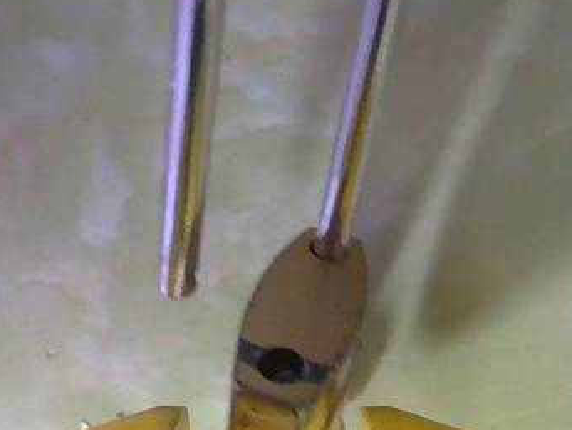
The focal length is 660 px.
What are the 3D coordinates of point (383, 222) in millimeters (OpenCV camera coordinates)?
(14, 1, 93)

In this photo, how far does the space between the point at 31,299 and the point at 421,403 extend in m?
0.07

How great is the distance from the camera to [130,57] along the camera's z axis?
97 mm

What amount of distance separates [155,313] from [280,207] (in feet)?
0.09

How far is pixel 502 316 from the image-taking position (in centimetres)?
9.2

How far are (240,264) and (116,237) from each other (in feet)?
0.07

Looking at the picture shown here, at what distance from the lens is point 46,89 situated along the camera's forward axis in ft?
0.33

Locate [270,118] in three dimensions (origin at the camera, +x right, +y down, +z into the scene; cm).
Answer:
(-0.2, -1.4, 9.4)

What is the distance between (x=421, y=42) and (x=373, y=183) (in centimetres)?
2.0

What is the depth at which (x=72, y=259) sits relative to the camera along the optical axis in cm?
10.6

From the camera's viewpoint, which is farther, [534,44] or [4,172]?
[4,172]

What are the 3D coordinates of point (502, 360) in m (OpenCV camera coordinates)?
(0.030, 0.020, 0.093)

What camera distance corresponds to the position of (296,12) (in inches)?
3.57

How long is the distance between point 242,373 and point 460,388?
0.04 metres

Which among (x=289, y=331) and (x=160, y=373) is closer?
(x=289, y=331)

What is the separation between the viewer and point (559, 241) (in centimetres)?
8.8

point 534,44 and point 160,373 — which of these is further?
point 160,373

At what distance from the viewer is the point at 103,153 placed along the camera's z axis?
0.10 m

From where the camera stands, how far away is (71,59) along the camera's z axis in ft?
0.33

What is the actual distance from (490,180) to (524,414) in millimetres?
33

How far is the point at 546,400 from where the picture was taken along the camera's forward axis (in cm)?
9.3
